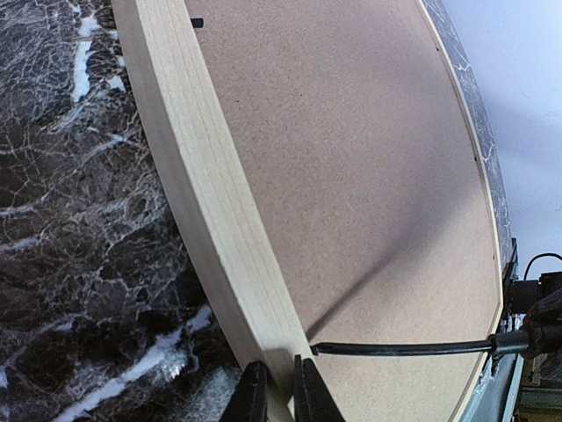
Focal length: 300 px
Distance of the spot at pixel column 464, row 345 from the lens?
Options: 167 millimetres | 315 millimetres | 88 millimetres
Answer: 88 millimetres
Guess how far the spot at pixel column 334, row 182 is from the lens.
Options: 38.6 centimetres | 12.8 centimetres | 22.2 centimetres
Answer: 12.8 centimetres
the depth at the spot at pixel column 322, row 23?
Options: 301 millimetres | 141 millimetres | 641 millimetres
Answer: 141 millimetres
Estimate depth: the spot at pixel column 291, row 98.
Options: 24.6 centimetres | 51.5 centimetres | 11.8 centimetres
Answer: 11.8 centimetres
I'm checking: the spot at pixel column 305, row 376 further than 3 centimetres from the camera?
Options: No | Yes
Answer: Yes
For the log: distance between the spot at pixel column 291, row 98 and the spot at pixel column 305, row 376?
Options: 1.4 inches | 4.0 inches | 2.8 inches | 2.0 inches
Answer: 4.0 inches
